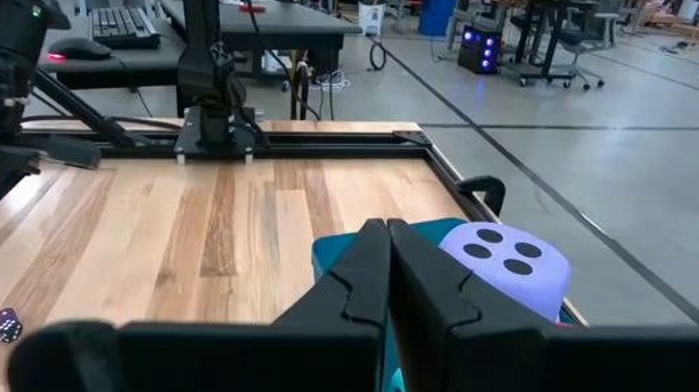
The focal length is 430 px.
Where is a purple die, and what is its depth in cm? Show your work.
Location: (508, 258)
Edge pixels: (456, 227), (566, 292)
Size in pixels = √((566 − 456)² + (292 − 227)²) = 128 px
True size ≈ 7.9 cm
Distance from the camera = focal length × true size / size in pixels = 430 × 7.9 / 128 = 26.5 cm
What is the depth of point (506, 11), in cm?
468.9
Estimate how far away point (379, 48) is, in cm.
514.9
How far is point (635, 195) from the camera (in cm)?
257.3
